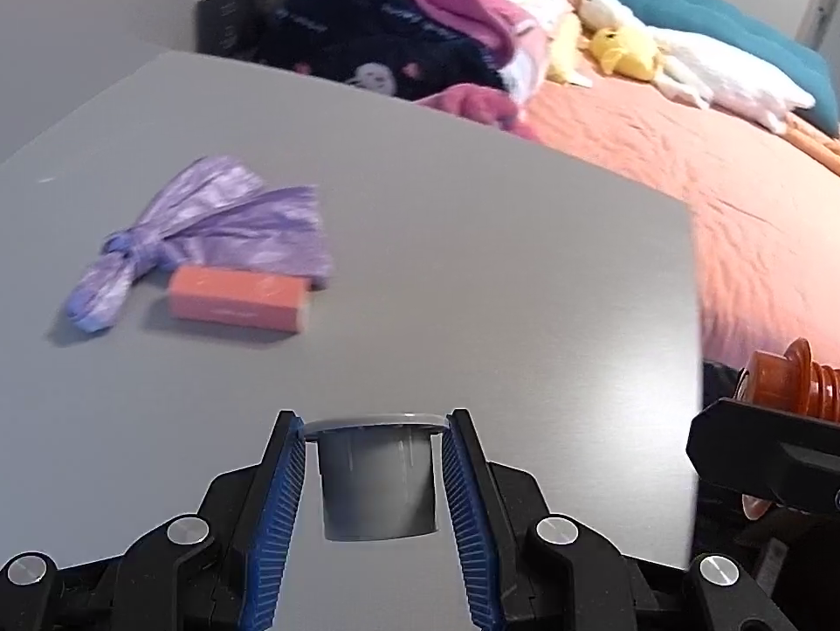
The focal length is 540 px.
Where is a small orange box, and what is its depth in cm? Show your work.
Position in the image: (237, 294)
Endpoints: (234, 326), (241, 271)
Size in pixels = sqrt((241 - 234)^2 + (326 - 271)^2) = 55 px
Real size ≈ 2.7 cm
Distance from the camera = focal length * real size / size in pixels = 540 * 2.7 / 55 = 26.5 cm
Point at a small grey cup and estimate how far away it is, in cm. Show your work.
Position in the image: (378, 487)
Endpoints: (322, 482), (434, 475)
Size in pixels = sqrt((434 - 322)^2 + (482 - 475)^2) = 112 px
Real size ≈ 2.3 cm
Distance from the camera = focal length * real size / size in pixels = 540 * 2.3 / 112 = 11.1 cm
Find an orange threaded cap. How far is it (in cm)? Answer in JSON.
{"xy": [806, 385], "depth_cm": 8.7}
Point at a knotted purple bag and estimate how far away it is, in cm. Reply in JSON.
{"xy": [210, 235], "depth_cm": 28.5}
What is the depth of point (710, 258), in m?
0.807
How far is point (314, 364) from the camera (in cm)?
25.1
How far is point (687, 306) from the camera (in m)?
0.303
